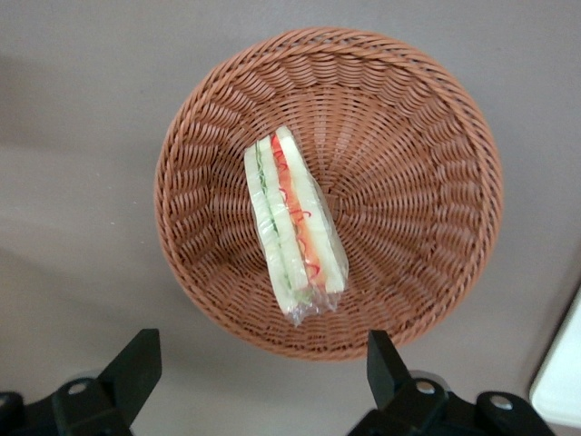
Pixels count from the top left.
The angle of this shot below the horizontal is 72°.
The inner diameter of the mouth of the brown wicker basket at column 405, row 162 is 10.8 in.
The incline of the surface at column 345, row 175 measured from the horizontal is 9°.
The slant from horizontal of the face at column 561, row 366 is 3°.
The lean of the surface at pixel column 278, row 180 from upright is 47°.
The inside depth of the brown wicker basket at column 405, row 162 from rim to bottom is 1.9 in.
